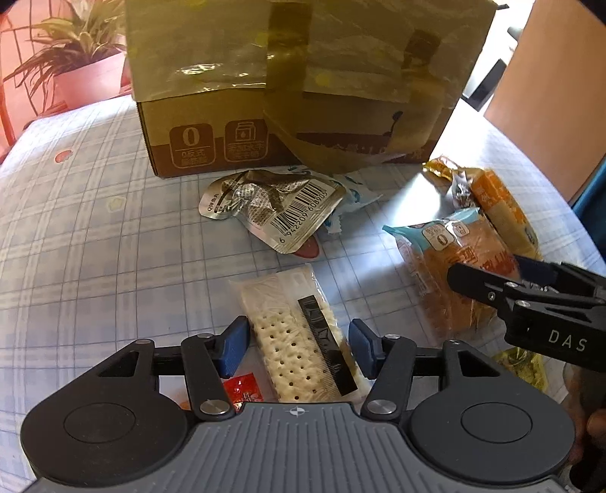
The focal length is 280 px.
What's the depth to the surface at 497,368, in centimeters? I'd estimate 6.7 cm.
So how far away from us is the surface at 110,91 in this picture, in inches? That's 14.4 in.
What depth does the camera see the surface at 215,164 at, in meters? About 0.229 m from the camera.
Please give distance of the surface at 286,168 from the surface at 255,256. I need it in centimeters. The distance is about 10.1 cm.
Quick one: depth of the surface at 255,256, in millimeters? Roughly 198 mm from the viewpoint.
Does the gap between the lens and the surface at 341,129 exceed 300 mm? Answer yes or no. no
